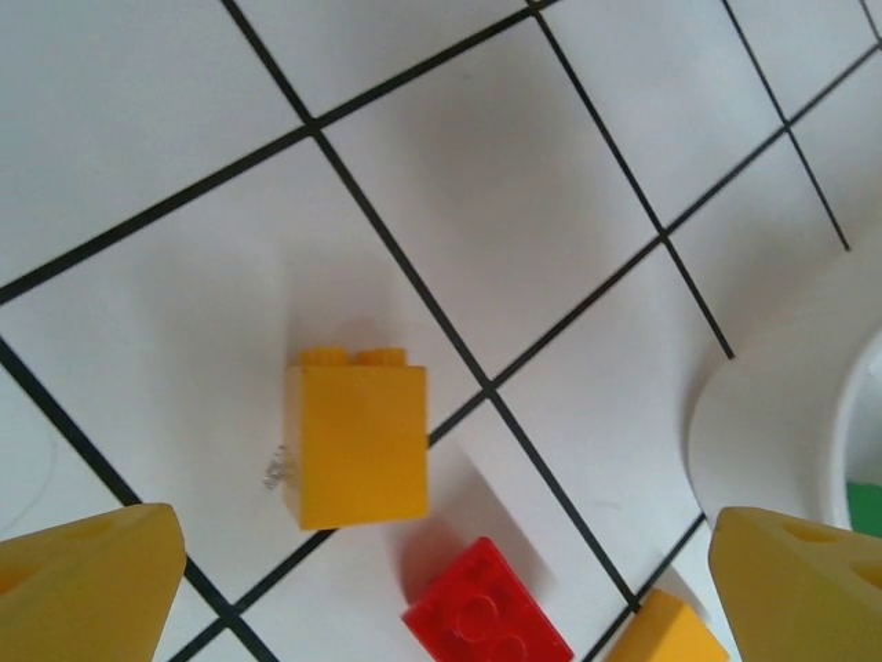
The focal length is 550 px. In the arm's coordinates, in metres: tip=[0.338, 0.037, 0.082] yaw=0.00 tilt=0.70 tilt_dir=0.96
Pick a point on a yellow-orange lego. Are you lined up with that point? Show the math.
Yellow-orange lego: at (356, 440)
Going straight down, the gripper lands at: (367, 489)
Offset right in the image ≈ -0.003 m
Offset up in the image ≈ 0.011 m
Image right, in the arm's axes = (cos(yaw), sin(yaw)) = (cos(0.00), sin(0.00)) = (1.000, 0.000)
Image up, in the arm's axes = (-sin(yaw), cos(yaw)) = (0.000, 1.000)
Move = offset right × image right + offset up × image up = -0.003 × (1.000, 0.000) + 0.011 × (0.000, 1.000) = (-0.003, 0.011) m
Target = tip + move = (0.338, 0.037) + (-0.003, 0.011) = (0.335, 0.048) m
Length of the move = √((-0.003)² + 0.011²) = 0.011 m
Lined up (within 0.02 m)? 0.011 < 0.02, so yes
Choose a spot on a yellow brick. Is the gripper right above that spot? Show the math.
Yellow brick: at (666, 633)
Going straight down, the gripper lands at: (367, 489)
Offset right in the image ≈ 0.112 m
Offset up in the image ≈ -0.061 m
Image right, in the arm's axes = (cos(yaw), sin(yaw)) = (cos(0.00), sin(0.00)) = (1.000, 0.000)
Image up, in the arm's axes = (-sin(yaw), cos(yaw)) = (0.000, 1.000)
Move = offset right × image right + offset up × image up = 0.112 × (1.000, 0.000) + (-0.061) × (0.000, 1.000) = (0.112, -0.061) m
Target = tip + move = (0.338, 0.037) + (0.112, -0.061) = (0.450, -0.024) m
Length of the move = √(0.112² + (-0.061)²) = 0.128 m
Lined up (within 0.02 m)? 0.128 ≥ 0.02, so no
